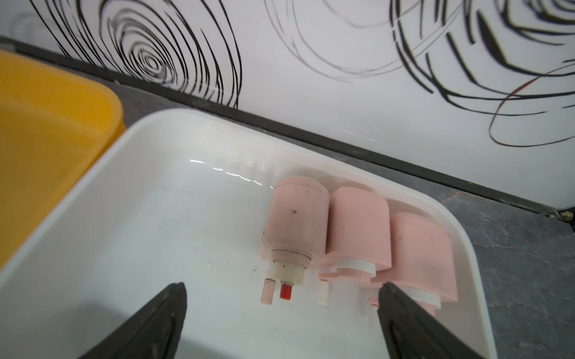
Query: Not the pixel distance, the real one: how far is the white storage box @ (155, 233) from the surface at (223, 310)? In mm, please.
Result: 106 millimetres.
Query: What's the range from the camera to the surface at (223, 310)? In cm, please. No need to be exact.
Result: 20 centimetres.
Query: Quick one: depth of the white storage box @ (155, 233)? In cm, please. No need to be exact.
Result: 22 centimetres.
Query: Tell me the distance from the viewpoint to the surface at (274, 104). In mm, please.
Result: 330 millimetres.
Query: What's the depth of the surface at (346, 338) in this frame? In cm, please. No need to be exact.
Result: 20 centimetres.
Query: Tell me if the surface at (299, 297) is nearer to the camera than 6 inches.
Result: No.
